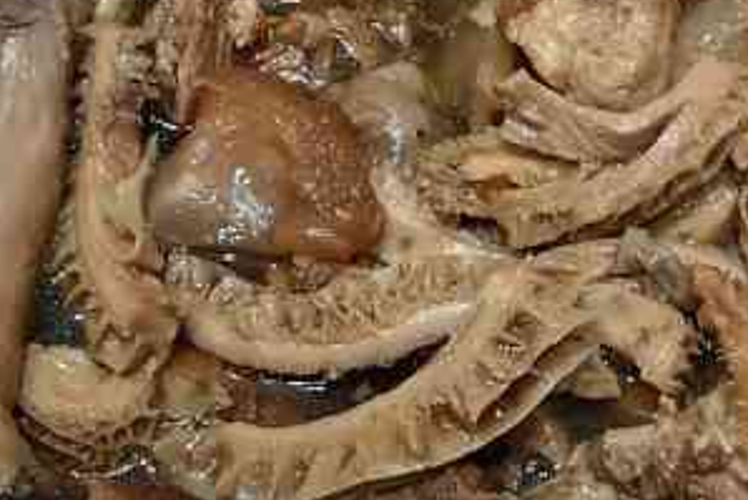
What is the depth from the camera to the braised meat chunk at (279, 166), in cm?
30.4
